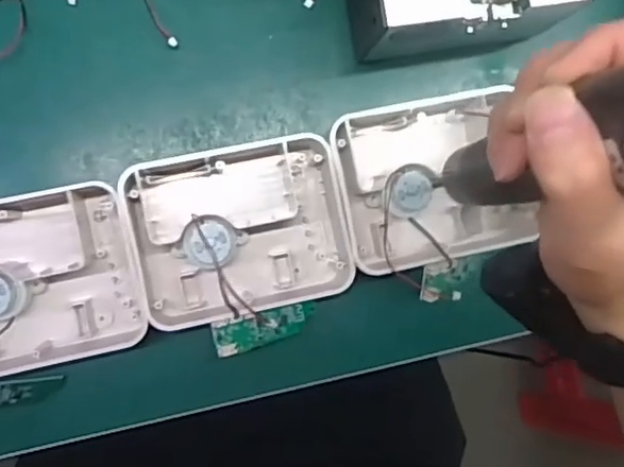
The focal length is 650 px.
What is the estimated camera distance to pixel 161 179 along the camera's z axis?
0.41 m

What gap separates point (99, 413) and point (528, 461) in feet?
3.10

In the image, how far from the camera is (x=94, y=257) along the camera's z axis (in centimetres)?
40.5

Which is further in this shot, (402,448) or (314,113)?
(402,448)

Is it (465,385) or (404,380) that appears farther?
(465,385)

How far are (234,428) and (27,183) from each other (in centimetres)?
24.7

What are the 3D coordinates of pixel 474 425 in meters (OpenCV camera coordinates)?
(0.304, 0.359, 1.221)

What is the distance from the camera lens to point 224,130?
0.43 metres

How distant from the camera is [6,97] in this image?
0.41 metres

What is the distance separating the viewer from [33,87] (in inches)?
16.27

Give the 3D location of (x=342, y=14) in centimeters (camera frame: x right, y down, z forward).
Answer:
(2.0, -14.6, 43.3)

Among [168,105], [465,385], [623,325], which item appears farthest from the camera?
[465,385]

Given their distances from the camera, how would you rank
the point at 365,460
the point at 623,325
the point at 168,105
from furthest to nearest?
the point at 365,460 → the point at 168,105 → the point at 623,325

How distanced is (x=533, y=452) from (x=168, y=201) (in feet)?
3.24

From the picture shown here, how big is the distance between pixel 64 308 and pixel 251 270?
120 mm

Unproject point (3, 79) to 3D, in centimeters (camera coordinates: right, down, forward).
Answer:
(-19.3, -9.7, 40.9)

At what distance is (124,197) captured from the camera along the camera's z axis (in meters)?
0.38

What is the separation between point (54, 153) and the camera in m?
0.42

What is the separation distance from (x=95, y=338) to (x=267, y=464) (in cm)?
18.8

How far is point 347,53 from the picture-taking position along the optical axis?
437 mm

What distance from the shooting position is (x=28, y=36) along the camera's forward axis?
16.05 inches

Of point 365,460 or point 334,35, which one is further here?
point 365,460

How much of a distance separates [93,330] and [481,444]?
3.232 ft
